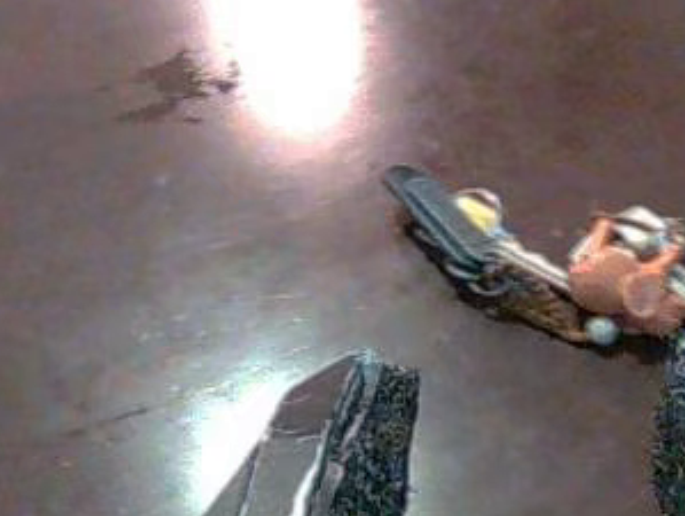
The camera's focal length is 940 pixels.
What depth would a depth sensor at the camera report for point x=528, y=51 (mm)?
292 mm.
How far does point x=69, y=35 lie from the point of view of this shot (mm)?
337 mm.
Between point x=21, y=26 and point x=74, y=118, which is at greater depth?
Point x=21, y=26.
